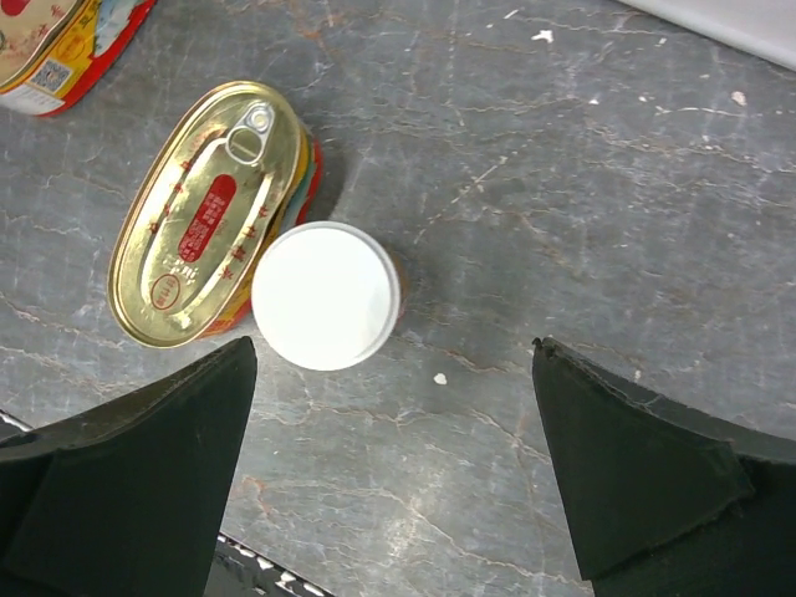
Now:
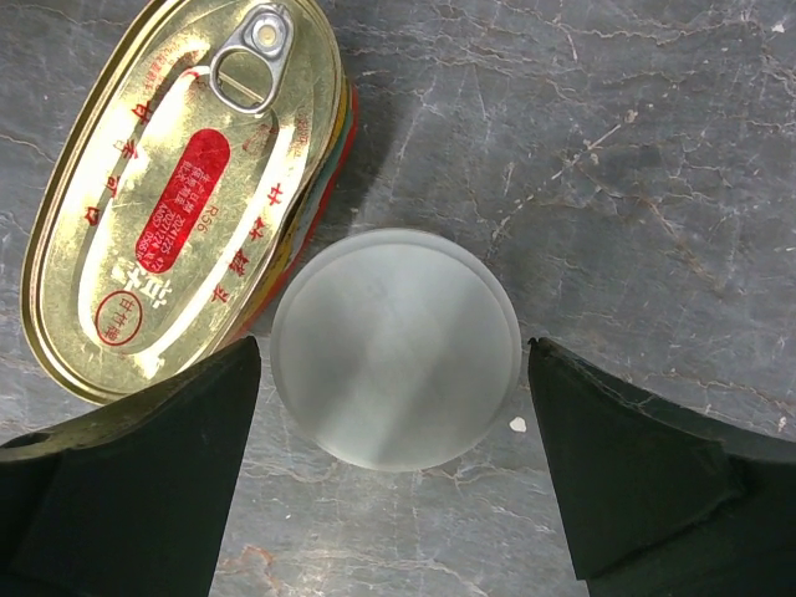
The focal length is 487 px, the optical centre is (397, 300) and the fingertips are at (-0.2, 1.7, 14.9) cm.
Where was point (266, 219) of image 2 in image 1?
[257, 226]
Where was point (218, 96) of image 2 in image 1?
[230, 155]
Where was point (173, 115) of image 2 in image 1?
[204, 166]
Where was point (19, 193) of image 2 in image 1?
[107, 224]
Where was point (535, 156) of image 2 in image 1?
[440, 188]
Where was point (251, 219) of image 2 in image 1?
[248, 226]
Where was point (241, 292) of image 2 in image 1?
[240, 272]
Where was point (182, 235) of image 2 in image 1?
[206, 238]
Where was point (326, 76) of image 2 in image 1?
[292, 141]
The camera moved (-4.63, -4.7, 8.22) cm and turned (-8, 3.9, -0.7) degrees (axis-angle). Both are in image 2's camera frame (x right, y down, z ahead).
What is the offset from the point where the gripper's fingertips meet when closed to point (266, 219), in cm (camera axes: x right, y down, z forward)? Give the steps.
Same point in image 1: (257, 226)
Lens distortion: small
Corrected for the turn = (257, 226) rotated by (8, -3.9, 0.7) degrees = (216, 150)
Parallax in y = 150 − 219 = -69 px
Pixels from centre = 150 − 300 = -150 px
Depth = (focal length × move down − pixels from centre × move ahead) ÷ parallax = (487 × (-4.7) − (-150) × 8.22) ÷ (-69) = (-2288.9 − (-1233)) ÷ (-69) = -1055.9 ÷ (-69) = 15.3 cm
Right of the camera = (x − centre x) × depth ÷ focal length = (266 − 397) × 15.3 ÷ 487 = -4.1 cm
Down from the camera = (y − centre y) × depth ÷ focal length = (219 − 300) × 15.3 ÷ 487 = -2.5 cm
From the fingertips = (right, down, depth) − fingertips = (-4.1, -2.5, 15.3) − (-0.2, 1.7, 14.9) = (-3.9, -4.2, 0.4) cm
Between the fingers? no
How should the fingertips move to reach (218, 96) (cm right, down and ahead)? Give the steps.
Same point in image 1: (230, 155)
Lens distortion: small
Corrected for the turn = (230, 155) rotated by (8, -3.9, 0.7) degrees = (184, 70)
Parallax in x = 184 − 218 = -34 px
Pixels from centre = 184 − 397 = -213 px
Depth = (focal length × move right − pixels from centre × move ahead) ÷ parallax = (487 × (-4.63) − (-213) × 8.22) ÷ (-34) = (-2254.81 − (-1750.86)) ÷ (-34) = -503.95 ÷ (-34) = 14.8 cm
Right of the camera = (x − centre x) × depth ÷ focal length = (218 − 397) × 14.8 ÷ 487 = -5.4 cm
Down from the camera = (y − centre y) × depth ÷ focal length = (96 − 300) × 14.8 ÷ 487 = -6.2 cm
From the fingertips = (right, down, depth) − fingertips = (-5.4, -6.2, 14.8) − (-0.2, 1.7, 14.9) = (-5.2, -7.9, -0.1) cm
Between the fingers? no
